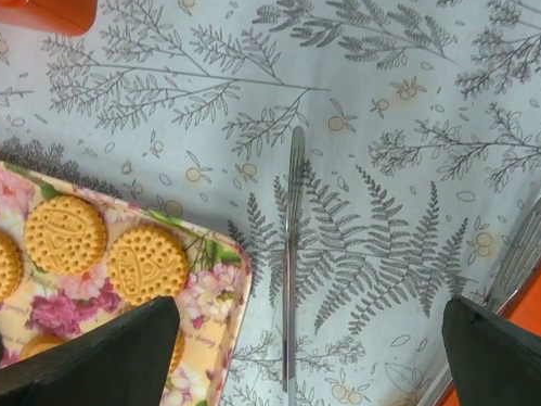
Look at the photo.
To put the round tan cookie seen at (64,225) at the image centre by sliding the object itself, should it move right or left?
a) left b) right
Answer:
b)
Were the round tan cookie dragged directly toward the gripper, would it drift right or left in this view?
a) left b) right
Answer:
b)
